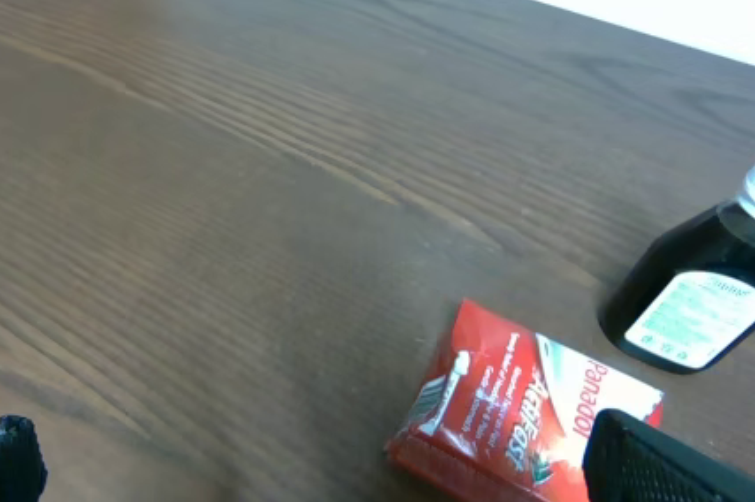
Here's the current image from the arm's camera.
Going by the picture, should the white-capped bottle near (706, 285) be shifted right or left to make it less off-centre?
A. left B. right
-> A.
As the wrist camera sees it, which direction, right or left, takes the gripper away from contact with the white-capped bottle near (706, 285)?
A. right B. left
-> B.
